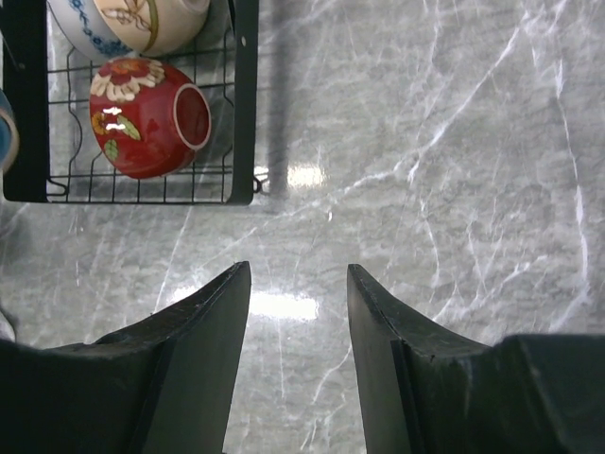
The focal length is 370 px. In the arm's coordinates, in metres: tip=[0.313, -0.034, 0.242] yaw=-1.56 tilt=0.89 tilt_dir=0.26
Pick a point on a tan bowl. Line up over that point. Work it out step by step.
Tan bowl: pixel (154, 27)
Spot straight below the gripper: (375, 238)
Offset right in the picture: about -0.187 m
Offset up in the picture: about 0.192 m
Picture right, in the arm's axes = (cos(yaw), sin(yaw)) = (cos(-1.56), sin(-1.56)) = (0.011, -1.000)
Picture up, in the arm's axes = (-sin(yaw), cos(yaw)) = (1.000, 0.011)
Move = offset right * picture right + offset up * picture up = -0.187 * (0.011, -1.000) + 0.192 * (1.000, 0.011) = (0.190, 0.189) m
New position = tip + move = (0.313, -0.034) + (0.190, 0.189) = (0.503, 0.155) m
Length of the move = sqrt(0.190^2 + 0.189^2) = 0.268 m
Lined up before moving (within 0.02 m)? 0.268 >= 0.02, so no
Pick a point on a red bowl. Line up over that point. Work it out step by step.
Red bowl: pixel (149, 115)
Spot straight below the gripper: (375, 238)
Offset right in the picture: about -0.173 m
Offset up in the picture: about 0.106 m
Picture right, in the arm's axes = (cos(yaw), sin(yaw)) = (cos(-1.56), sin(-1.56)) = (0.011, -1.000)
Picture up, in the arm's axes = (-sin(yaw), cos(yaw)) = (1.000, 0.011)
Move = offset right * picture right + offset up * picture up = -0.173 * (0.011, -1.000) + 0.106 * (1.000, 0.011) = (0.104, 0.174) m
New position = tip + move = (0.313, -0.034) + (0.104, 0.174) = (0.417, 0.140) m
Length of the move = sqrt(0.104^2 + 0.174^2) = 0.203 m
Lined up before moving (within 0.02 m)? 0.203 >= 0.02, so no
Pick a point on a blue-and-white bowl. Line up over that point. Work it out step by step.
Blue-and-white bowl: pixel (82, 26)
Spot straight below the gripper: (375, 238)
Offset right in the picture: about -0.256 m
Offset up in the picture: about 0.198 m
Picture right, in the arm's axes = (cos(yaw), sin(yaw)) = (cos(-1.56), sin(-1.56)) = (0.011, -1.000)
Picture up, in the arm's axes = (-sin(yaw), cos(yaw)) = (1.000, 0.011)
Move = offset right * picture right + offset up * picture up = -0.256 * (0.011, -1.000) + 0.198 * (1.000, 0.011) = (0.195, 0.258) m
New position = tip + move = (0.313, -0.034) + (0.195, 0.258) = (0.508, 0.224) m
Length of the move = sqrt(0.195^2 + 0.258^2) = 0.323 m
Lined up before moving (within 0.02 m)? 0.323 >= 0.02, so no
